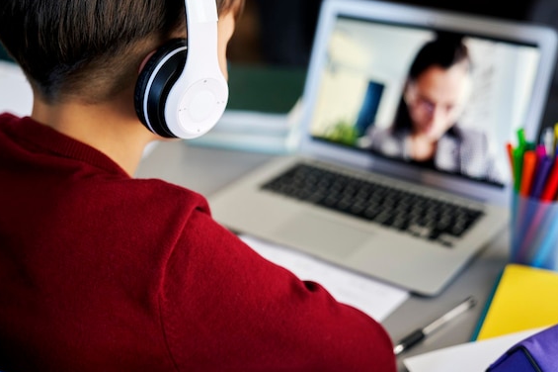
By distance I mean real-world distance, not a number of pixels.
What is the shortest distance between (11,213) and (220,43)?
276 millimetres

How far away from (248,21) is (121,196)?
138 inches

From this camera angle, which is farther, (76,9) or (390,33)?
(390,33)

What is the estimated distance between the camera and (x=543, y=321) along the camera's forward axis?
0.82 metres

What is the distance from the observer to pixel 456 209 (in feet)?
3.53

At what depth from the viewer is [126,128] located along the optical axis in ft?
2.40

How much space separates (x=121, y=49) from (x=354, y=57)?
2.03 ft

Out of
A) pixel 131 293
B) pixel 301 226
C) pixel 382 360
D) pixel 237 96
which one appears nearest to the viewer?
pixel 131 293

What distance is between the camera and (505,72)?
3.53 ft

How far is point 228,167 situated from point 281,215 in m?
0.22

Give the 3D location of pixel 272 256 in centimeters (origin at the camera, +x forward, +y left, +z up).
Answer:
(100, 1, -10)

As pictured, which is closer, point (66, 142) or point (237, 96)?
point (66, 142)

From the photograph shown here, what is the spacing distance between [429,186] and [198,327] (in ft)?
2.03

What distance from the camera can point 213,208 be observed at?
1.12 meters

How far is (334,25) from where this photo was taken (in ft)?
4.05

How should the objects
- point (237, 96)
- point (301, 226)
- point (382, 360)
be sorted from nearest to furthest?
point (382, 360) → point (301, 226) → point (237, 96)

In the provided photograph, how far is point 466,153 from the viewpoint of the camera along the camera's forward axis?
111 cm

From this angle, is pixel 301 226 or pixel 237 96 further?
pixel 237 96

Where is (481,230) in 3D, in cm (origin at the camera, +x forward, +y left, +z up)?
(103, -29, -6)

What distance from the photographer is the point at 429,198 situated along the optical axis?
1102 mm

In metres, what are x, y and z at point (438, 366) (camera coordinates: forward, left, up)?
(0.76, -0.17, -0.19)

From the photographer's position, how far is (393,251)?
3.22 feet
